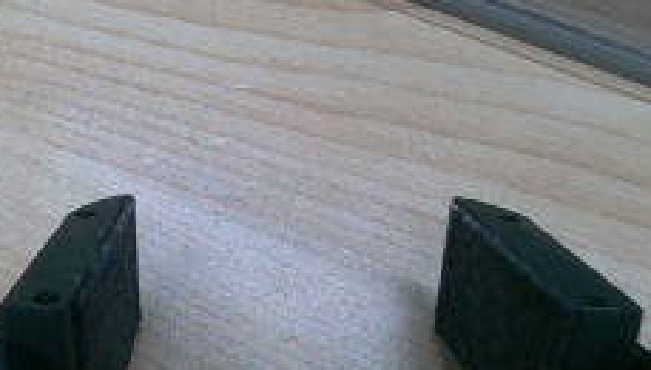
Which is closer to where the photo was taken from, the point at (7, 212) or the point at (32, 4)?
The point at (7, 212)
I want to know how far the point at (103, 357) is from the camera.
7.0 centimetres
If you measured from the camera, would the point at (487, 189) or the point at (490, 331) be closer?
The point at (490, 331)
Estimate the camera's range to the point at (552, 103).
14.0 centimetres
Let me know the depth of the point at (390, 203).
12.1 centimetres
